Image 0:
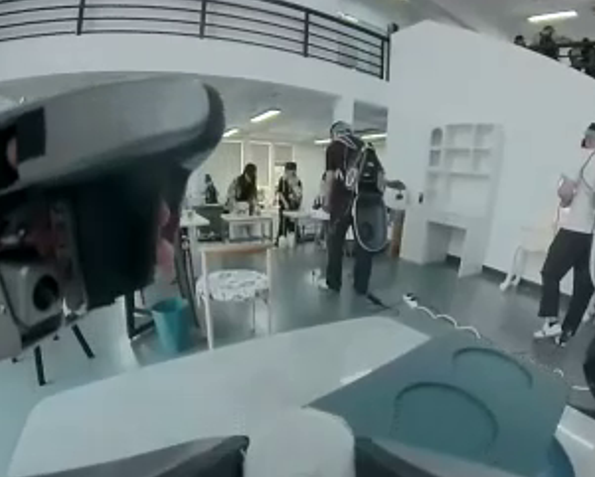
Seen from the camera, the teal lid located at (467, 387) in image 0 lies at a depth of 0.21 meters.
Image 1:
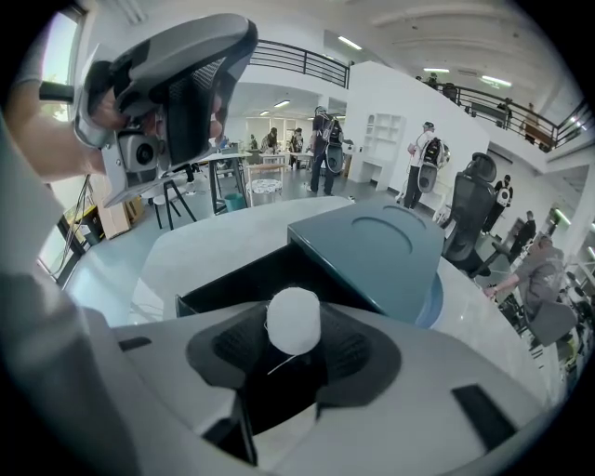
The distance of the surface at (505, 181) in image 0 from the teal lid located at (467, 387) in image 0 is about 3.98 meters.
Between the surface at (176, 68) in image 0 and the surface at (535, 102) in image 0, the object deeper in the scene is the surface at (176, 68) in image 0.
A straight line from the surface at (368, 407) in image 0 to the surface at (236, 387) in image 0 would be 0.22 meters long.
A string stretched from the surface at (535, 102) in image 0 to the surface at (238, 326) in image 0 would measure 4.01 meters.
